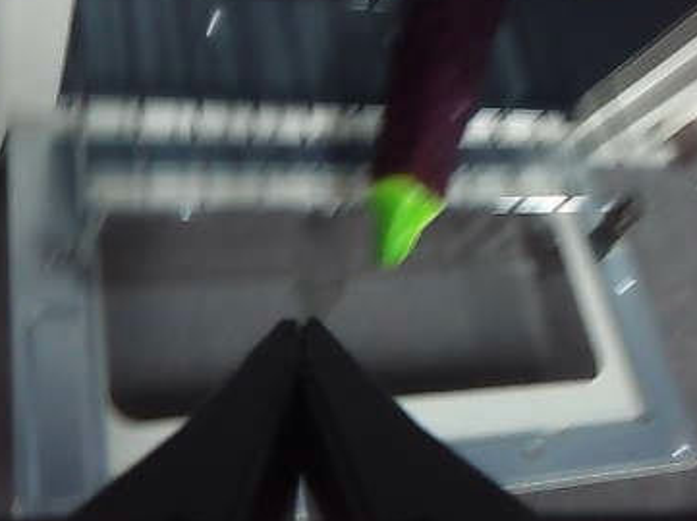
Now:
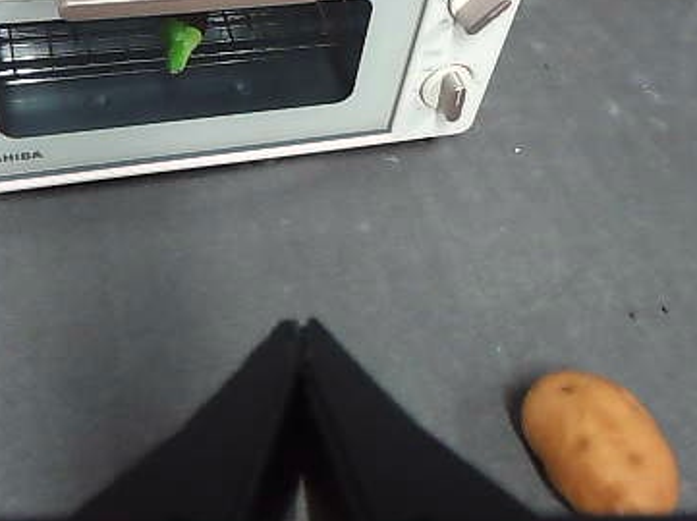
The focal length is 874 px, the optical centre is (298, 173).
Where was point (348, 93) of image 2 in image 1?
[562, 107]
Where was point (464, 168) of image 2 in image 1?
[641, 202]
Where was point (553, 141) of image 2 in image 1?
out of view
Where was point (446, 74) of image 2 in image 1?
out of view
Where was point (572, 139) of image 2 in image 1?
out of view
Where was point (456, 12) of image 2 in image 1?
out of view
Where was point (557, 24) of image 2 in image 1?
out of view
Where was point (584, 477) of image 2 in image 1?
out of view
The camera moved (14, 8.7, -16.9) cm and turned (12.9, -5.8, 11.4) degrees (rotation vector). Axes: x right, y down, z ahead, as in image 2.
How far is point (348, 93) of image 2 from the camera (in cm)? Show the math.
Match in image 1: (562, 107)
Lens distortion: small
Corrected for the turn = (562, 107) rotated by (-12.9, 5.8, -11.4) degrees = (663, 243)
Disparity in x = 663 - 348 = 315 px
Pixels from centre = 663 - 298 = 365 px
Depth = (focal length * move right - pixels from centre * move ahead) / disparity = (874 * 14 - 365 * (-16.9)) / 315 = (12236 - (-6168.5)) / 315 = 18404.5 / 315 = 58.4 cm
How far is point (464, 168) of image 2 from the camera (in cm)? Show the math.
Match in image 1: (641, 202)
Lens distortion: small
Corrected for the turn = (641, 202) rotated by (-12.9, 5.8, -11.4) degrees = (777, 325)
Disparity in x = 777 - 464 = 313 px
Pixels from centre = 777 - 298 = 479 px
Depth = (focal length * move right - pixels from centre * move ahead) / disparity = (874 * 14 - 479 * (-16.9)) / 313 = (12236 - (-8095.1)) / 313 = 20331.1 / 313 = 65.0 cm
